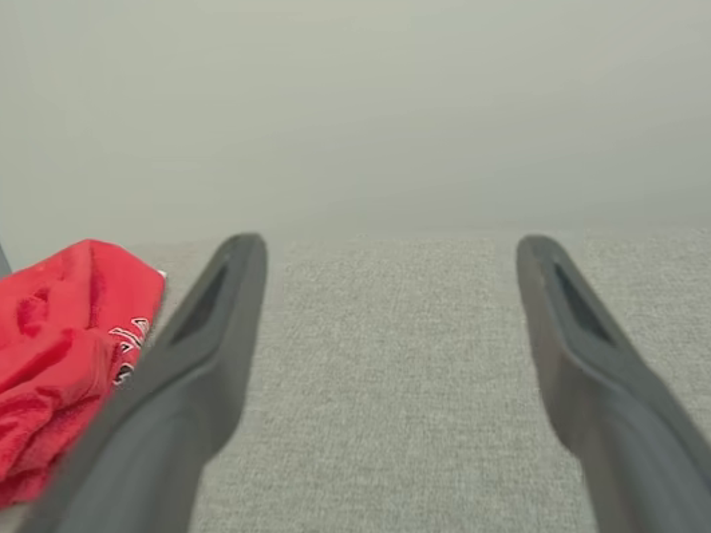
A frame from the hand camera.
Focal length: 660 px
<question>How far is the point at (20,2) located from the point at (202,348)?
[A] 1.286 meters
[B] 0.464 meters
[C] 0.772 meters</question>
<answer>[C] 0.772 meters</answer>
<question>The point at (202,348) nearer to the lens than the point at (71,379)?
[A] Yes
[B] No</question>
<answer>[A] Yes</answer>
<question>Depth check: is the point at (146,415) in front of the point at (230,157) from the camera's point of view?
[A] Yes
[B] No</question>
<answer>[A] Yes</answer>
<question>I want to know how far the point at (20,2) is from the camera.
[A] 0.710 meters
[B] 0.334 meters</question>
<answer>[A] 0.710 meters</answer>
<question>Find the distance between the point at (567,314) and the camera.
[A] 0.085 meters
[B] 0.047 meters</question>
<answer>[A] 0.085 meters</answer>
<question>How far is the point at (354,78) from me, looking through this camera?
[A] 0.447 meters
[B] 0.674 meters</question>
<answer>[B] 0.674 meters</answer>
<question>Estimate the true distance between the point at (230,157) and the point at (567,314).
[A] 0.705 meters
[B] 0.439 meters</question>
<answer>[A] 0.705 meters</answer>
